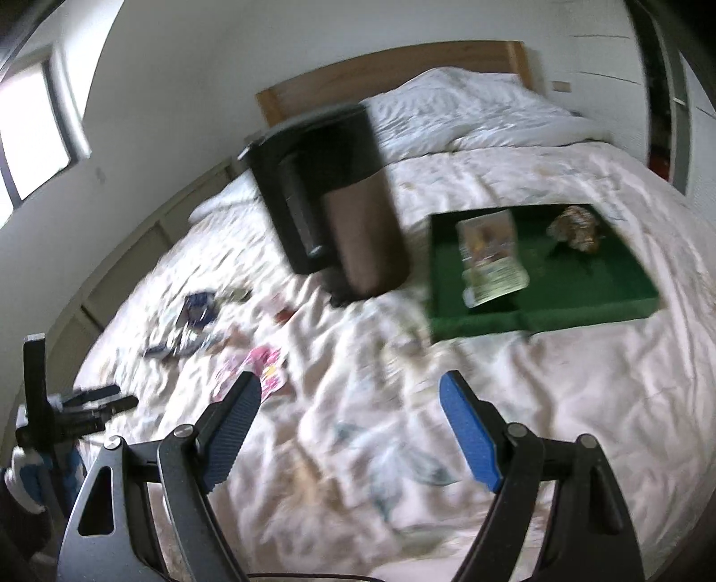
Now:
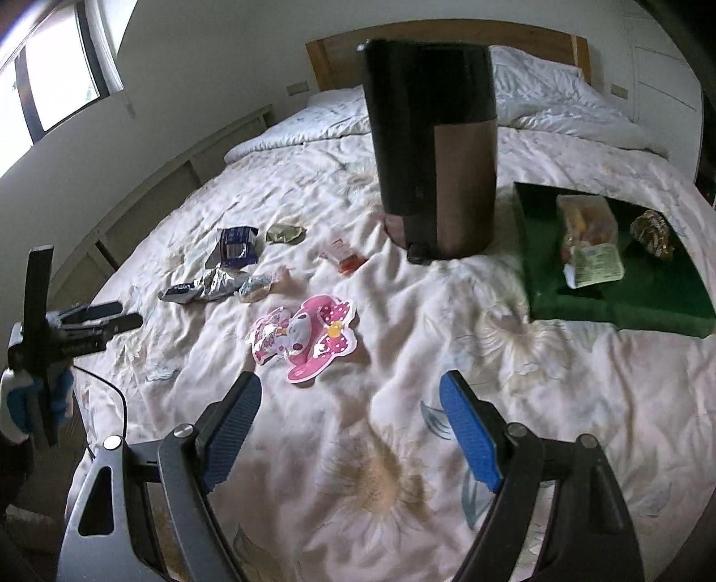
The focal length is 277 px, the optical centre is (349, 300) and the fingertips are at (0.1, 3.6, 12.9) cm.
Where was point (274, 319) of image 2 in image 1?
[228, 367]
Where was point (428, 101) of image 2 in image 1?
[315, 175]
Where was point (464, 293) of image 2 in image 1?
[370, 329]
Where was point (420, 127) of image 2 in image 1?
[313, 197]
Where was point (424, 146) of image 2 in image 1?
[320, 212]
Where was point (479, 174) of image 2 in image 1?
[380, 222]
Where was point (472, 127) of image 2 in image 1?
[362, 184]
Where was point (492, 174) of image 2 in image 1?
[393, 218]
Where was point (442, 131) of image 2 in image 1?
[332, 196]
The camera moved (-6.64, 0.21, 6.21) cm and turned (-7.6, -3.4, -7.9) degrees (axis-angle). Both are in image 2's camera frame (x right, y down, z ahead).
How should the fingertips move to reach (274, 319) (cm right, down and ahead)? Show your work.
Same point in image 1: (228, 367)
Lens distortion: too large to triangulate
Depth: about 27.7 cm
Right of the camera: about -7.7 cm
Down from the camera: about 2.0 cm
From the fingertips = (right, down, depth) - fingertips = (-7.7, 2.0, 27.7) - (0.1, 3.6, 12.9) = (-7.8, -1.6, 14.8) cm
Is that point where the fingertips would close? no
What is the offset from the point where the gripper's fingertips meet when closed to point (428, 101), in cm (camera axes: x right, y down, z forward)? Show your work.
Same point in image 1: (315, 175)
Lens distortion: too large to triangulate
Depth: about 17.6 cm
Right of the camera: about 6.4 cm
Down from the camera: about -16.1 cm
From the fingertips = (right, down, depth) - fingertips = (6.4, -16.1, 17.6) - (0.1, 3.6, 12.9) = (6.3, -19.7, 4.7) cm
Is that point where the fingertips would close? no
